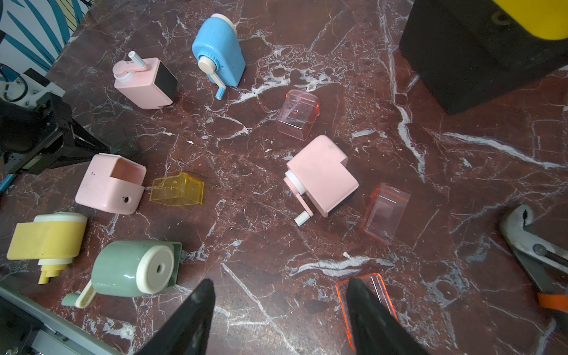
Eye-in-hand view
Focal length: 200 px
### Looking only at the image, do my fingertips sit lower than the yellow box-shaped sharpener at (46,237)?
yes

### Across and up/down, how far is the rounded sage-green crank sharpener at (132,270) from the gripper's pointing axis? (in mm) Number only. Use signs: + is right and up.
-160, -94

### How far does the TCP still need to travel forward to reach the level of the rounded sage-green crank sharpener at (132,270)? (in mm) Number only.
86

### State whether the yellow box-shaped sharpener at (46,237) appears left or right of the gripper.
left

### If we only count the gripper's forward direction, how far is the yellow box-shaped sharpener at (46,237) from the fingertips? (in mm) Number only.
159

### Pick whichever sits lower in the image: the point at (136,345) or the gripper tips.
the point at (136,345)

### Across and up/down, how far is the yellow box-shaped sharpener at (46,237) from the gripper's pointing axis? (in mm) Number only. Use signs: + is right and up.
-345, -120

